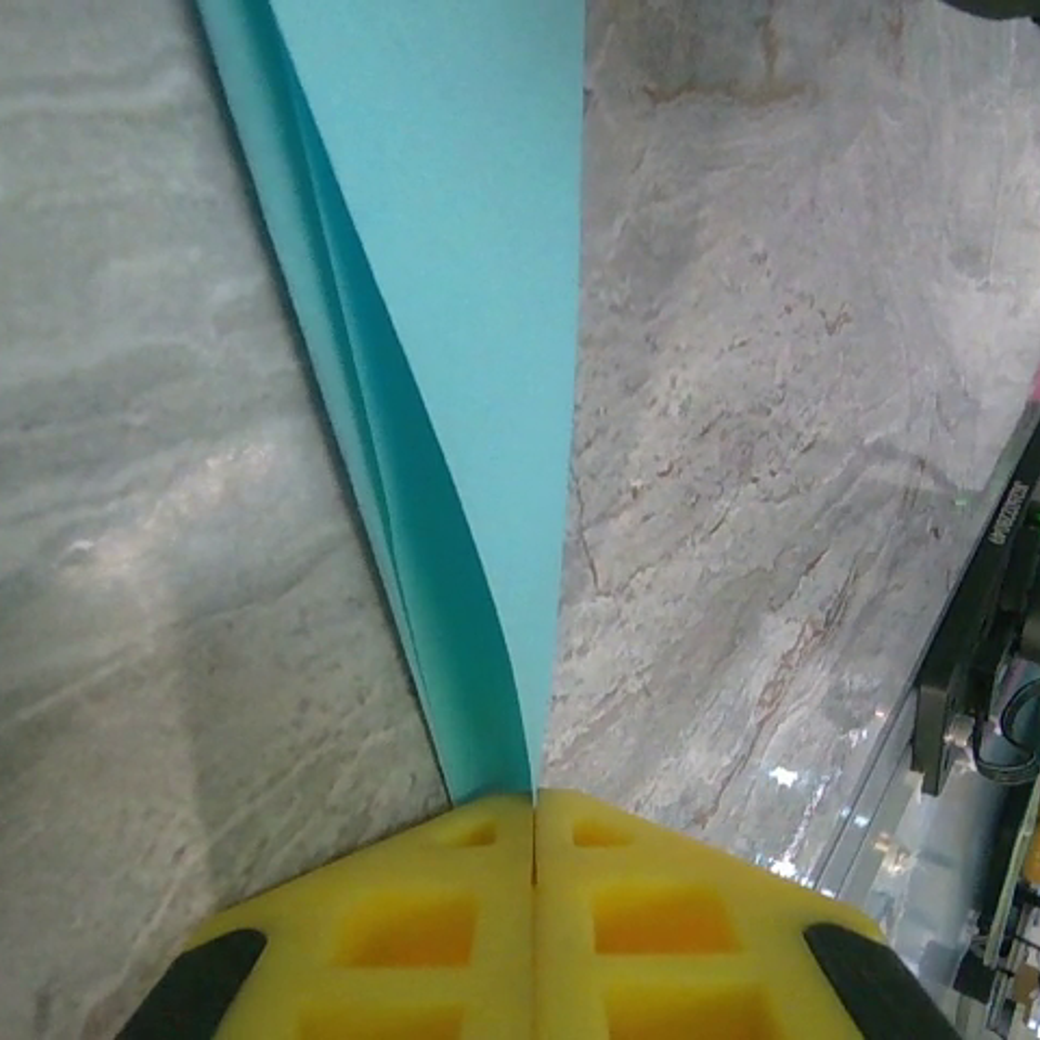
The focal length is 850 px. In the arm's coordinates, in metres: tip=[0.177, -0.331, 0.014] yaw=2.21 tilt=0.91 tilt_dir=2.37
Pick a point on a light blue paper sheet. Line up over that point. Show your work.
Light blue paper sheet: at (410, 128)
Spot straight below the gripper: (492, 822)
Error right in the image ~ -0.012 m
Error up in the image ~ 0.071 m
Image right, in the arm's axes = (cos(yaw), sin(yaw)) = (cos(2.21), sin(2.21)) = (-0.597, 0.803)
Image up, in the arm's axes = (-sin(yaw), cos(yaw)) = (-0.803, -0.597)
Move = error right * image right + error up * image up = -0.012 * (-0.597, 0.803) + 0.071 * (-0.803, -0.597) = (-0.050, -0.052) m
Target = tip + move = (0.177, -0.331) + (-0.050, -0.052) = (0.127, -0.383) m
Length of the move = sqrt((-0.050)**2 + (-0.052)**2) = 0.072 m
Lined up before moving (within 0.02 m)? 0.072 >= 0.02, so no
